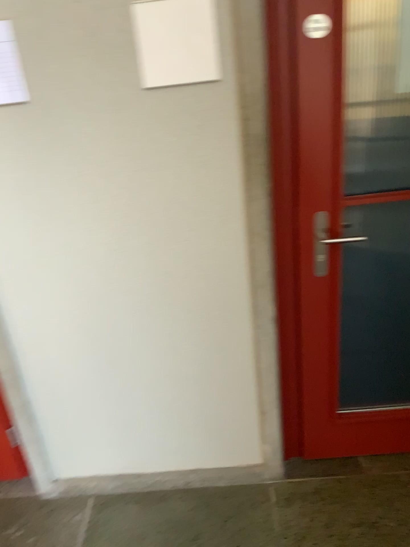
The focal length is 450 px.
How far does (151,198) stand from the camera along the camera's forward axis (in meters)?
1.38

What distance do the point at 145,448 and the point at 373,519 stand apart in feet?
2.88

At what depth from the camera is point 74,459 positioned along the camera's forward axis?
180 cm

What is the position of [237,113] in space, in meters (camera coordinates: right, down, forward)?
(0.09, -0.43, 1.27)

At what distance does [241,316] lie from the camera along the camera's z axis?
5.08 feet

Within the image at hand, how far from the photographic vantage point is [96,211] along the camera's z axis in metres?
1.39

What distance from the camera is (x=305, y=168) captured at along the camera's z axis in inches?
55.4

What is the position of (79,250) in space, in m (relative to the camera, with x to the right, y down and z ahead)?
(-0.40, -0.06, 1.44)

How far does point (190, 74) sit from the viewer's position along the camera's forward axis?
124 centimetres

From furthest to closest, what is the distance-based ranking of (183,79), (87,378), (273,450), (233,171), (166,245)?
(273,450), (87,378), (166,245), (233,171), (183,79)

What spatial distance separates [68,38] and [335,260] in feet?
3.42

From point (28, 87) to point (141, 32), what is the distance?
0.35m

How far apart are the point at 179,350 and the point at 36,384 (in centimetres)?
54

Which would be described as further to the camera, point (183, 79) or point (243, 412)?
point (243, 412)

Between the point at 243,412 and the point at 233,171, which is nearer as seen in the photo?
the point at 233,171

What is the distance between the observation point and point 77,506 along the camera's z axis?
1.80m

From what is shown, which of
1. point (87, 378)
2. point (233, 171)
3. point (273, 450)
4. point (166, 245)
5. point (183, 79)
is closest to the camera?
point (183, 79)

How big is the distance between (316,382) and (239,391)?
30 centimetres

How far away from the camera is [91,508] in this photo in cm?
178

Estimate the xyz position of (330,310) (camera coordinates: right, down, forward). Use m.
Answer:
(0.45, 0.15, 1.59)

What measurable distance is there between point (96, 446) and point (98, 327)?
55 cm

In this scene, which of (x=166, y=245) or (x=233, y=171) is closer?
(x=233, y=171)

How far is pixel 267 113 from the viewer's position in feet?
4.49
